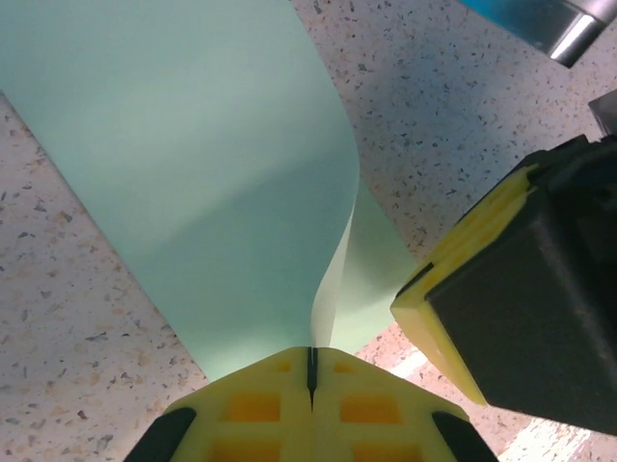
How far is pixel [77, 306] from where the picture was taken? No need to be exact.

About 13 centimetres

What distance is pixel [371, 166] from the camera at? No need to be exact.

About 16 centimetres

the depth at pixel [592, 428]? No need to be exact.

About 9 centimetres

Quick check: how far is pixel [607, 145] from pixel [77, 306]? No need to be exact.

About 16 centimetres

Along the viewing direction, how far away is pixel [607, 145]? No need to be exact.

About 8 centimetres

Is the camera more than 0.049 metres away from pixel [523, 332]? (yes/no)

Yes

